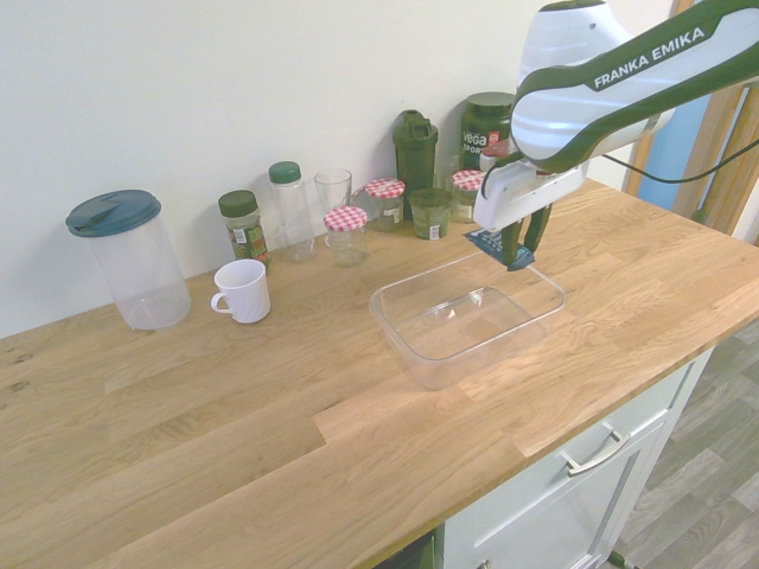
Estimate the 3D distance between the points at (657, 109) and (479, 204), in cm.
25.7
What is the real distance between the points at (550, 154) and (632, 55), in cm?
10.5
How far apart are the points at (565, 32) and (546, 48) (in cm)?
2.3
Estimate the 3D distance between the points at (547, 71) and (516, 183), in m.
0.169
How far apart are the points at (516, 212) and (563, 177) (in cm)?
9.3
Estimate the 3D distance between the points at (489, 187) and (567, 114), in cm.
17.0
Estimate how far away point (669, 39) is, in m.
0.341
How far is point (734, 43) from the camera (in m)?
0.315
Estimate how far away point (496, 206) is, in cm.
58.9
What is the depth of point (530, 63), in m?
0.525
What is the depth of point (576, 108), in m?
0.410
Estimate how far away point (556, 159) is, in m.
0.447
